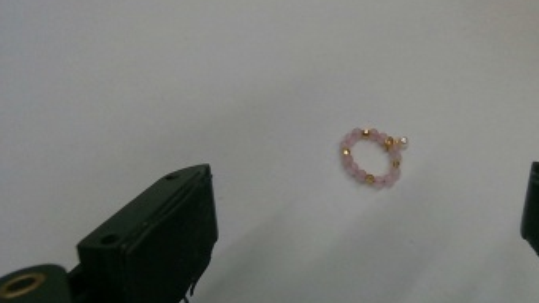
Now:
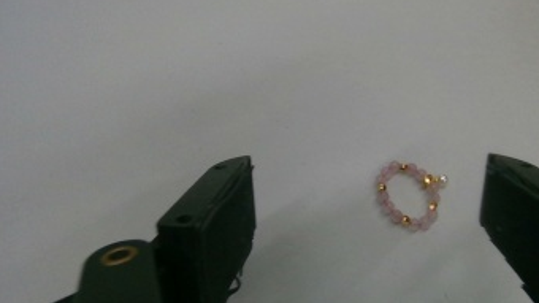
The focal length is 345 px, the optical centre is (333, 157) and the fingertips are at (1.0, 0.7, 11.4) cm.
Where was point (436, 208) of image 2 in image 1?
[399, 166]
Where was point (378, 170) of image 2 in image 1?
[341, 137]
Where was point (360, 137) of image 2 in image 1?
[323, 110]
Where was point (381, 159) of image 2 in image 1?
[344, 127]
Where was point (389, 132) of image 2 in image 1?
[350, 103]
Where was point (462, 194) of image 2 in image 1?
[422, 152]
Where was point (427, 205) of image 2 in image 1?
[390, 164]
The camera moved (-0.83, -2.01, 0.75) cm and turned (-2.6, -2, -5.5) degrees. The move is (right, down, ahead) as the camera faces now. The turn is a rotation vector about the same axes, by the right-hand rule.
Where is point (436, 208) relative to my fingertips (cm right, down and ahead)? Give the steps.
In image 1: (399, 166)
Lens distortion: small
Corrected for the turn = (399, 166) rotated by (2.6, 2, 5.5) degrees = (411, 157)
Disparity in y = 157 − 208 = -51 px
Pixels from centre = 157 − 157 = 0 px
Depth = (focal length × move down − pixels from centre × move ahead) ÷ disparity = (345 × (-2.01) − 0 × 0.75) ÷ (-51) = (-693.45 − 0) ÷ (-51) = -693.45 ÷ (-51) = 13.6 cm
Right of the camera = (x − centre x) × depth ÷ focal length = (436 − 333) × 13.6 ÷ 345 = 4.1 cm
Down from the camera = (y − centre y) × depth ÷ focal length = (208 − 157) × 13.6 ÷ 345 = 2.0 cm
Offset = (right, down, depth) − fingertips = (4.1, 2.0, 13.6) − (1.0, 0.7, 11.4) = (3.1, 1.3, 2.2) cm
Between the fingers? no
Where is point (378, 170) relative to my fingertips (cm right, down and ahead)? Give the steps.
In image 1: (341, 137)
Lens distortion: small
Corrected for the turn = (341, 137) rotated by (2.6, 2, 5.5) degrees = (356, 123)
Disparity in y = 123 − 170 = -47 px
Pixels from centre = 123 − 157 = -34 px
Depth = (focal length × move down − pixels from centre × move ahead) ÷ disparity = (345 × (-2.01) − (-34) × 0.75) ÷ (-47) = (-693.45 − (-25.5)) ÷ (-47) = -667.95 ÷ (-47) = 14.2 cm
Right of the camera = (x − centre x) × depth ÷ focal length = (378 − 333) × 14.2 ÷ 345 = 1.9 cm
Down from the camera = (y − centre y) × depth ÷ focal length = (170 − 157) × 14.2 ÷ 345 = 0.5 cm
Offset = (right, down, depth) − fingertips = (1.9, 0.5, 14.2) − (1.0, 0.7, 11.4) = (0.9, -0.2, 2.8) cm
Between the fingers? no
